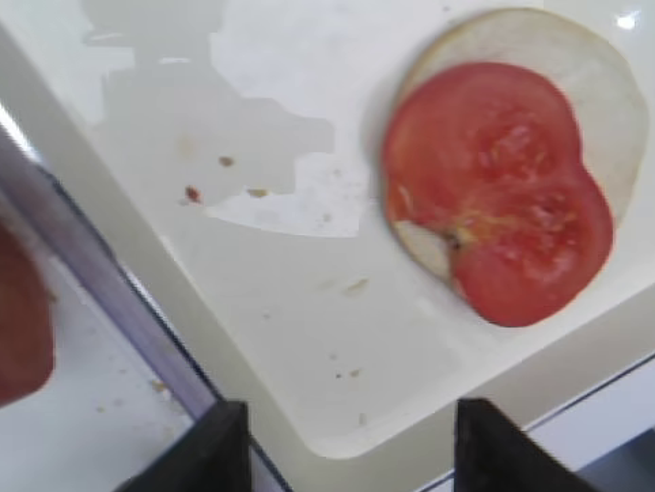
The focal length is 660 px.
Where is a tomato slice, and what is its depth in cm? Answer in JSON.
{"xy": [485, 170], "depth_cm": 20.6}
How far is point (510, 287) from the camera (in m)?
0.224
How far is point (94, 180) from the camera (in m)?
0.202
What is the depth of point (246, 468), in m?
0.116
